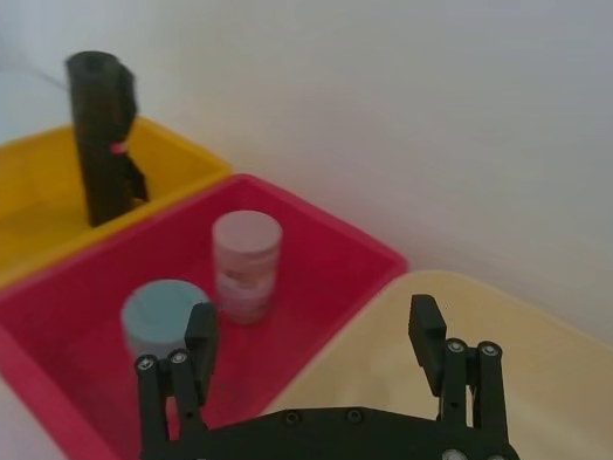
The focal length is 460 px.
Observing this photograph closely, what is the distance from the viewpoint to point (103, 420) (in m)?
0.29

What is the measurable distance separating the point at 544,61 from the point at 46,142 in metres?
0.42

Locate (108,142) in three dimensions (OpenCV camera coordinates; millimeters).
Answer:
(-162, -72, 369)

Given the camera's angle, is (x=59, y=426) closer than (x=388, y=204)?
Yes

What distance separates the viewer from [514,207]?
35.7 centimetres

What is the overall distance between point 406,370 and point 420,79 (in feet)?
0.73

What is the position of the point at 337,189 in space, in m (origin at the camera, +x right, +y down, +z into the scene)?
(0.030, -0.040, 0.446)

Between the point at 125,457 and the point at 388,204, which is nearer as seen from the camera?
the point at 125,457

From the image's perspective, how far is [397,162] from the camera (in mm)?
397

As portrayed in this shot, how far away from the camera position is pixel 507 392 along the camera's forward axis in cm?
34.3

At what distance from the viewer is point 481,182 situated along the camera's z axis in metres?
0.36

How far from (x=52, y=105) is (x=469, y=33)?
0.54 metres

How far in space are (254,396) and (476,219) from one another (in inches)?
8.77

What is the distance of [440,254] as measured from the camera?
16.25 inches

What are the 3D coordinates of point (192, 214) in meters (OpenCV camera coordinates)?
(-0.092, -0.012, 0.370)

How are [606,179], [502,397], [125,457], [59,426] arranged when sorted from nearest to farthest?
[502,397] → [59,426] → [125,457] → [606,179]

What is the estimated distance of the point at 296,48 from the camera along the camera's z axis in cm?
40.3

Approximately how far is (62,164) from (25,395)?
277 mm

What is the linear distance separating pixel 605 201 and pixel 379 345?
187 mm

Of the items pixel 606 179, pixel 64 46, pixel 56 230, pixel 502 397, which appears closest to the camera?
pixel 502 397

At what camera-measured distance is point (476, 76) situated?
0.33 metres

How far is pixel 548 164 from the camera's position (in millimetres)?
328

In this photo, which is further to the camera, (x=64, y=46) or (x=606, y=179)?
(x=64, y=46)
